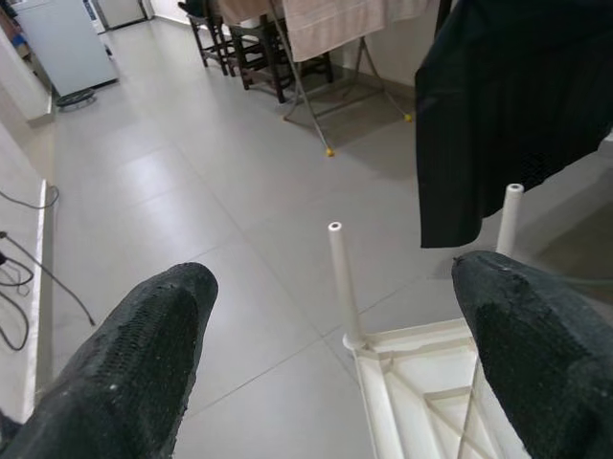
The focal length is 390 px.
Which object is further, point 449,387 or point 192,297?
point 449,387

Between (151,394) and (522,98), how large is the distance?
0.934m

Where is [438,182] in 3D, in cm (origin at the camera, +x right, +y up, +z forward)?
(27.7, 11.3, 86.5)

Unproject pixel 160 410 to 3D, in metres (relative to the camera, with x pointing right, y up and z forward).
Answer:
(-0.027, -0.032, 0.070)

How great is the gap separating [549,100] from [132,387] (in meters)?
1.037

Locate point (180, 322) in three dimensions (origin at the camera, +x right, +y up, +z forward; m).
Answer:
(-0.027, -0.018, 0.079)

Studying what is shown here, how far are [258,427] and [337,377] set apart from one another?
0.209 meters

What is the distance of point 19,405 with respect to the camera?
0.914 meters

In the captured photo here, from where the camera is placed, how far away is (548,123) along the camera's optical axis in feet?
2.998

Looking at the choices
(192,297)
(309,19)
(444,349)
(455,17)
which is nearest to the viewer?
(192,297)

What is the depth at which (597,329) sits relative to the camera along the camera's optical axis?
6.3 centimetres

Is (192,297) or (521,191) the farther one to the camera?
(521,191)

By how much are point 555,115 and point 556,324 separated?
1040mm

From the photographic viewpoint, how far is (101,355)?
0.063 metres

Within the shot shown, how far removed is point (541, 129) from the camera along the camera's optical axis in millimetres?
910

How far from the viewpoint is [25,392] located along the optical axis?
951 mm

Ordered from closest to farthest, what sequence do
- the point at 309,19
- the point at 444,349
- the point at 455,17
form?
the point at 455,17 < the point at 444,349 < the point at 309,19

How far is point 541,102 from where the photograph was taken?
0.859 metres

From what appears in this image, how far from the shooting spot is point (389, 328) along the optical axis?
38.71 inches

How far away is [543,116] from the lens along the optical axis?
890 mm

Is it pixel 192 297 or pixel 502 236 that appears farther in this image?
pixel 502 236

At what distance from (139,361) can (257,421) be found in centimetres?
91.2

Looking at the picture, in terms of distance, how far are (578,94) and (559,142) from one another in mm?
118
